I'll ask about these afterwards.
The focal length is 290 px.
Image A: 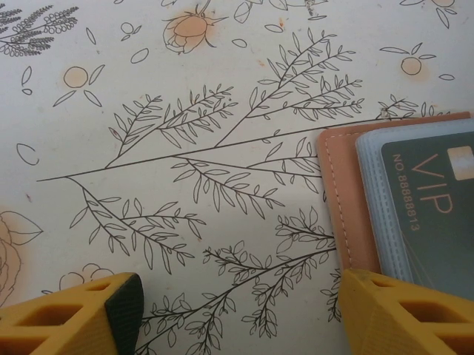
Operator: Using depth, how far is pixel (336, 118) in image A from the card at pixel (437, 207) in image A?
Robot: 4.5 cm.
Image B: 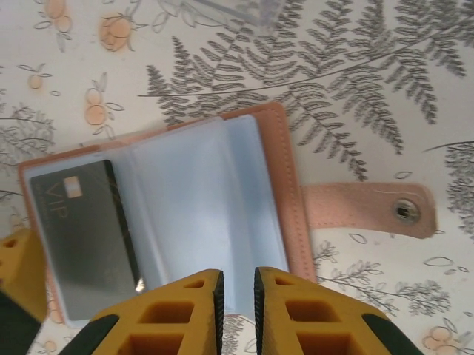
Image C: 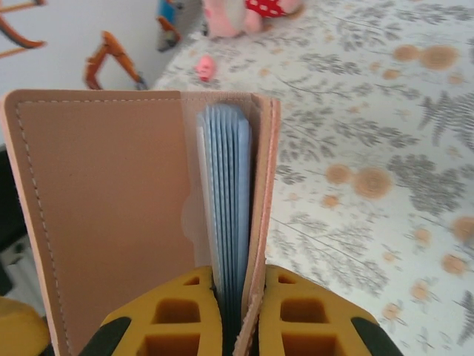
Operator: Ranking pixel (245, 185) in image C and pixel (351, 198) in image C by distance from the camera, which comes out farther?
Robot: Pixel (351, 198) in image C.
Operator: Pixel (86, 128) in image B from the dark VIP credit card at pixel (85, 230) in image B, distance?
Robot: 5.7 cm.
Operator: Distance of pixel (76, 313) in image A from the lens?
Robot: 6.8 cm.
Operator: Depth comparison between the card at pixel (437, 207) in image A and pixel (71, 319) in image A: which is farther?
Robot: The card at pixel (437, 207) in image A.
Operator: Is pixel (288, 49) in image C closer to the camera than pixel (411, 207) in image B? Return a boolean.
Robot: False
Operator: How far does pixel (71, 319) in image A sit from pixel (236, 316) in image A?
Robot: 5.1 cm.
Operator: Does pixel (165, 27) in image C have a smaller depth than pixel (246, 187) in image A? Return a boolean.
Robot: False
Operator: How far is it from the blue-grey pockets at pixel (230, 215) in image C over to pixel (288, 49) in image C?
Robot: 49.9 cm.
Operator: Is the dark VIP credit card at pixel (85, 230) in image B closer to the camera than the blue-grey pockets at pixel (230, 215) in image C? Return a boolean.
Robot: False
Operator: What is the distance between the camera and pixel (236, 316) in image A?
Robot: 9.6 cm.
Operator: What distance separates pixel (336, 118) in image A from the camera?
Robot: 11.1 cm.
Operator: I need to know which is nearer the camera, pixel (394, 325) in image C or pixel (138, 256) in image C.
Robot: Pixel (138, 256) in image C.
